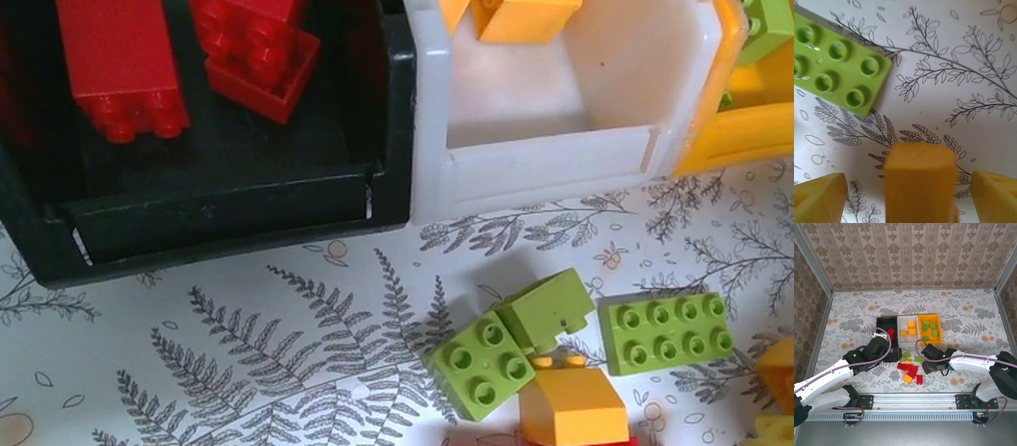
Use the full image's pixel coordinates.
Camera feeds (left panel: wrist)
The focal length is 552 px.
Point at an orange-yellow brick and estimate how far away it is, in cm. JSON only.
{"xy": [570, 405], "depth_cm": 21.0}
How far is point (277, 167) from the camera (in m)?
0.22
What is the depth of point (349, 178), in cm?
18.4
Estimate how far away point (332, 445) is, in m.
0.21
